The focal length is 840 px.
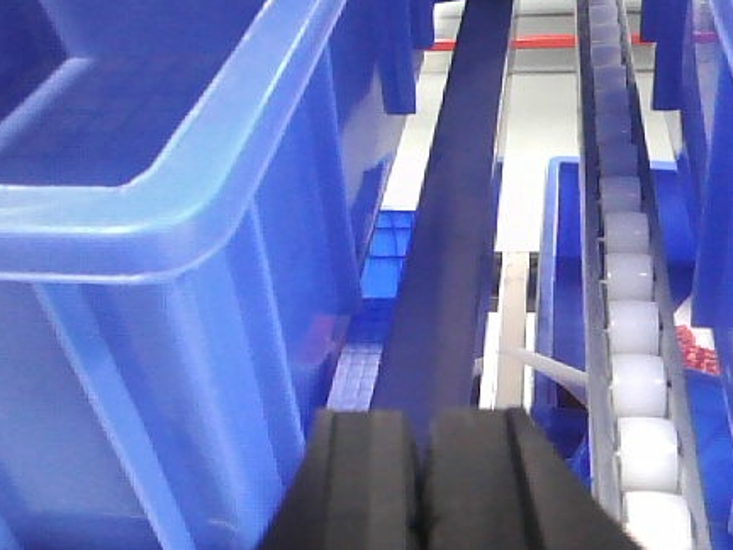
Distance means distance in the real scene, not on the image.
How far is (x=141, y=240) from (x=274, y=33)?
0.316 ft

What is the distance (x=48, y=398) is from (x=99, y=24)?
495mm

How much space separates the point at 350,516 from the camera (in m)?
0.091

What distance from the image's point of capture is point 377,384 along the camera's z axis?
1.143 ft

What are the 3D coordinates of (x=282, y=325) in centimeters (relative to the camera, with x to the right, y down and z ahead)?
(-2.7, 1.6, 28.0)

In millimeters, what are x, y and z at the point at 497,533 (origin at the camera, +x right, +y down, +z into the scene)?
(14, 27, 89)

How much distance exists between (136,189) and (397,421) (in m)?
0.108

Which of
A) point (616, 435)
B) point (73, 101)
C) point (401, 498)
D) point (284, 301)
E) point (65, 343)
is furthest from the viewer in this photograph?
point (73, 101)

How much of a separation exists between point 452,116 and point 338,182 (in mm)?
209

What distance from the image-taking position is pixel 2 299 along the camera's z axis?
21.6cm

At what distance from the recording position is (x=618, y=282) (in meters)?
0.416

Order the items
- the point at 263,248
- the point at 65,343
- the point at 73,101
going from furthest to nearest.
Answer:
the point at 73,101, the point at 263,248, the point at 65,343

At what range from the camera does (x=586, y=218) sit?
467mm

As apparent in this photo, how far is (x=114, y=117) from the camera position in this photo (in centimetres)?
59.3

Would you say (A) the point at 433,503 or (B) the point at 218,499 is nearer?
(A) the point at 433,503

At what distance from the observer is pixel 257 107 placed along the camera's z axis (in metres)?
0.218

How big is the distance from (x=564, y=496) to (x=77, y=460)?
204 mm

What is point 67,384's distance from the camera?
0.777 ft

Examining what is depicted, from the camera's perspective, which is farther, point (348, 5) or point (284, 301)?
point (348, 5)

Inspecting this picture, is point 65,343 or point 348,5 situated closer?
point 65,343

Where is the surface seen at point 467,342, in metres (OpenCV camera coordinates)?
(0.043, 0.028, 0.356)

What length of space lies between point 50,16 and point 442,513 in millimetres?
672

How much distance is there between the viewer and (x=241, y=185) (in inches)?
8.06
